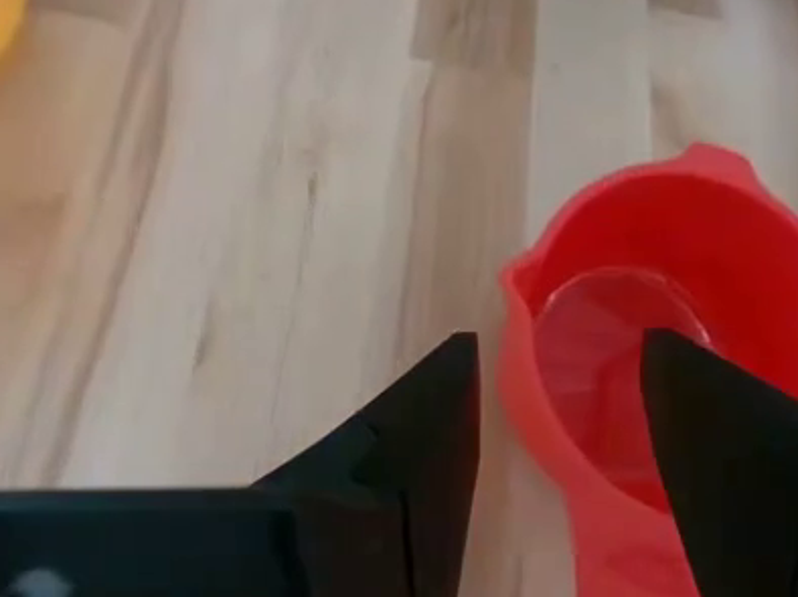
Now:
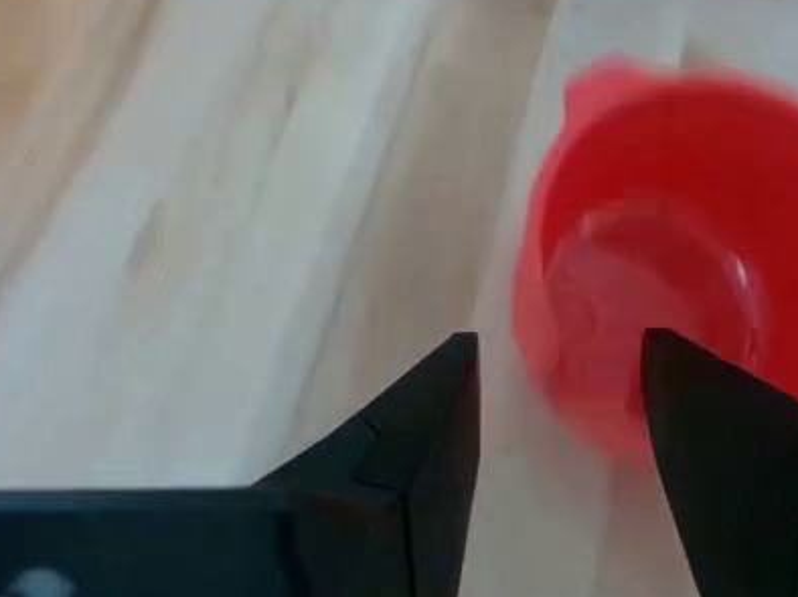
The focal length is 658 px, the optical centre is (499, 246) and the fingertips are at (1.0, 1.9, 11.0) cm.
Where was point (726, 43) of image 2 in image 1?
[684, 81]
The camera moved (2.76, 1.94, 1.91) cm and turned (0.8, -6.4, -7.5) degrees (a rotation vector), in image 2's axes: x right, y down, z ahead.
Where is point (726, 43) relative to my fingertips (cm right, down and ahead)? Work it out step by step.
Match in image 1: (684, 81)
Lens distortion: small
Corrected for the turn = (684, 81) rotated by (-0.8, 6.4, 7.5) degrees = (786, 116)
Disparity in y = 116 - 43 = 73 px
Pixels from centre = 116 - 246 = -130 px
Depth = (focal length · move down - pixels from centre · move ahead) / disparity = (658 · 1.94 - (-130) · 1.91) / 73 = (1276.52 - (-248.3)) / 73 = 1524.82 / 73 = 20.9 cm
Right of the camera = (x - centre x) · depth / focal length = (726 - 499) · 20.9 / 658 = 7.2 cm
Down from the camera = (y - centre y) · depth / focal length = (43 - 246) · 20.9 / 658 = -6.4 cm
Offset = (right, down, depth) - fingertips = (7.2, -6.4, 20.9) - (1.0, 1.9, 11.0) = (6.2, -8.3, 9.9) cm
Between the fingers? no
